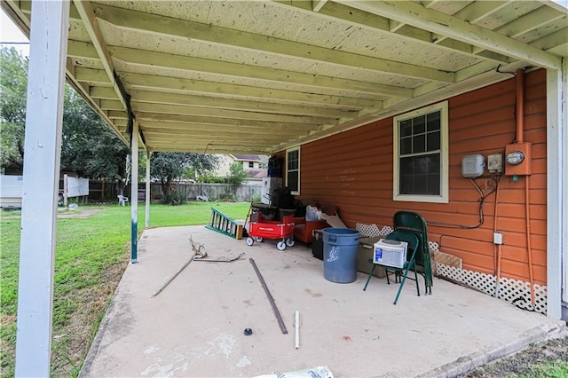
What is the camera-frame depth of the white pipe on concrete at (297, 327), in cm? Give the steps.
Opposite edges: (297, 310), (297, 349)
Actual size across the line of sight ≈ 33.0 cm
Size in pixels = 349 - 310 = 39 px
Focal length ≈ 280 px
Depth = focal length × actual size / size in pixels = 280 × 33.0 / 39 = 236.9 cm
